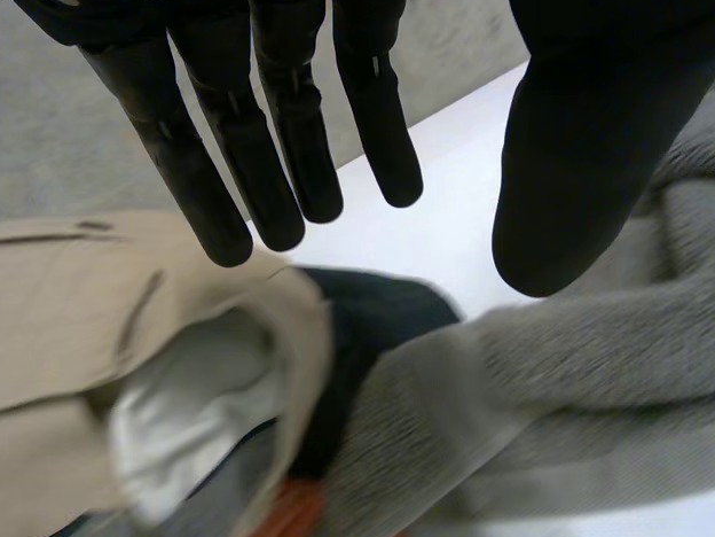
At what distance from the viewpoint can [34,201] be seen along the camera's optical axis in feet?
1.683

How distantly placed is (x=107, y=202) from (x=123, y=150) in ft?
0.216

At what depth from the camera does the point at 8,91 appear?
466 millimetres

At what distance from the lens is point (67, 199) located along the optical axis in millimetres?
524

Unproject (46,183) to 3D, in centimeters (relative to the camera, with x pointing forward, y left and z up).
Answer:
(51.0, 35.5, 9.7)

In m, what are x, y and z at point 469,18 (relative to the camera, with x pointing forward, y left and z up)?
(0.645, -0.161, 0.359)

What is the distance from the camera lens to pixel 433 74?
2.152 ft

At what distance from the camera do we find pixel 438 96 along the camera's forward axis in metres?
0.673

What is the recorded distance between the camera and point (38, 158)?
1.634 ft

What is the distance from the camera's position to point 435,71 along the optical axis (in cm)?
65.6

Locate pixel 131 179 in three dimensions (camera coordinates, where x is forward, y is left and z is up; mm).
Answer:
(544, 274, 108)

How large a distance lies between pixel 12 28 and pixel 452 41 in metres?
0.527

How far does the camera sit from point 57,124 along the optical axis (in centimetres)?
49.3

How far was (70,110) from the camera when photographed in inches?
19.38
